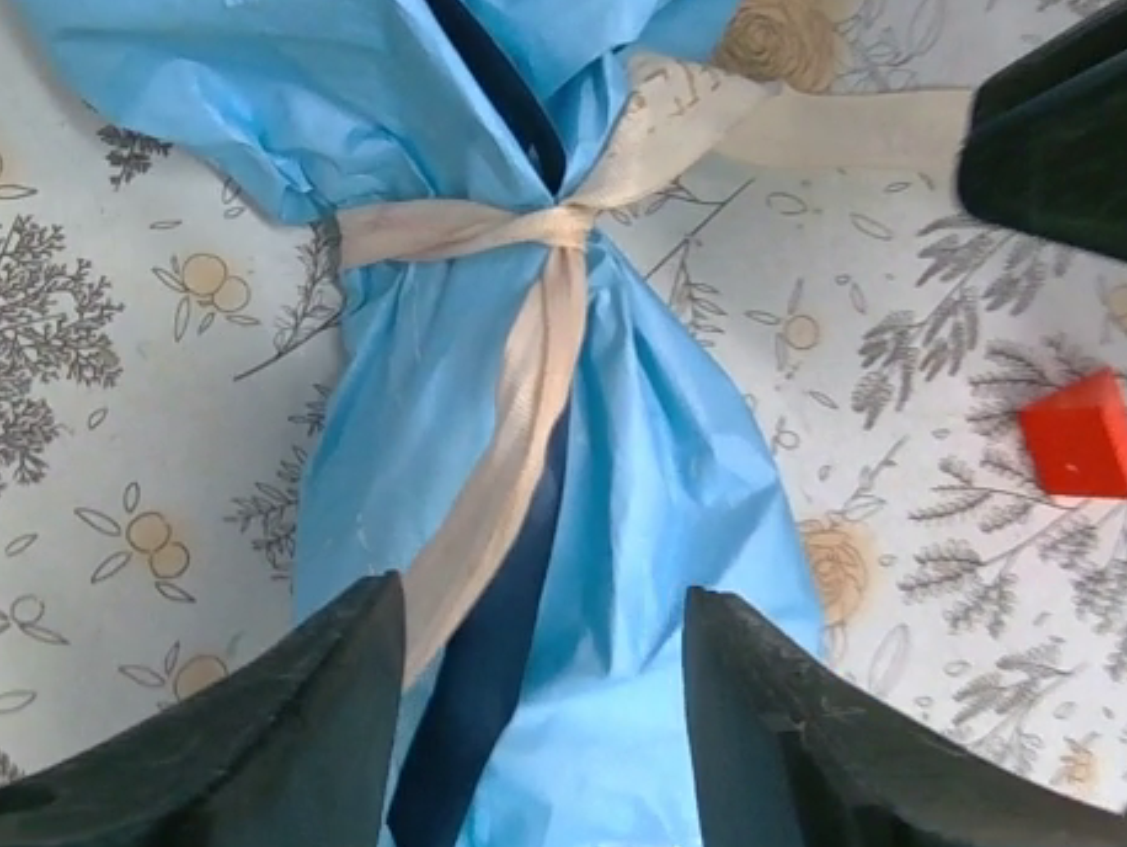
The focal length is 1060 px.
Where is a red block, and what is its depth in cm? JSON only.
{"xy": [1079, 422], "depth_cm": 27.2}
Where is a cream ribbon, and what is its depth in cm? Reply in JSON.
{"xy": [702, 112], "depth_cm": 19.7}
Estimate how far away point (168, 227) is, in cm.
24.3
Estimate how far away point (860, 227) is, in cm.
28.0
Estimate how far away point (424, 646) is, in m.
0.181
